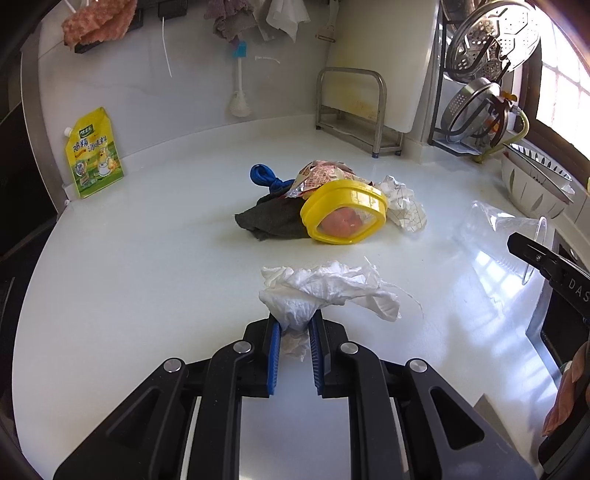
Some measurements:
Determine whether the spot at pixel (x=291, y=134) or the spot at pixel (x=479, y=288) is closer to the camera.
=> The spot at pixel (x=479, y=288).
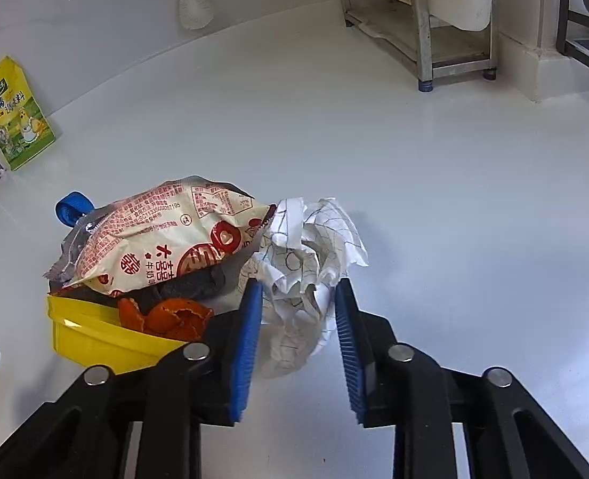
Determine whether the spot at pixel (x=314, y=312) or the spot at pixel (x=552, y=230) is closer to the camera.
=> The spot at pixel (x=314, y=312).
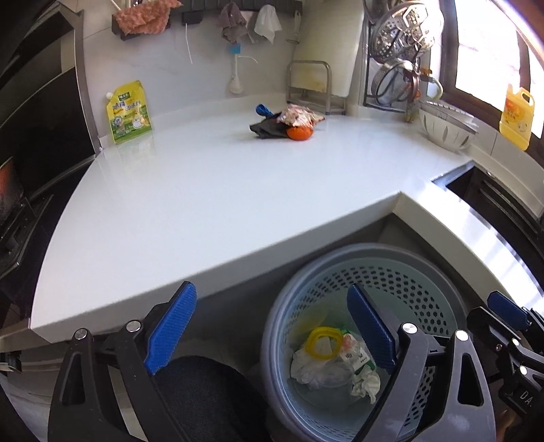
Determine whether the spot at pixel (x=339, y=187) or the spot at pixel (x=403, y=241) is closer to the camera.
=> The spot at pixel (x=339, y=187).
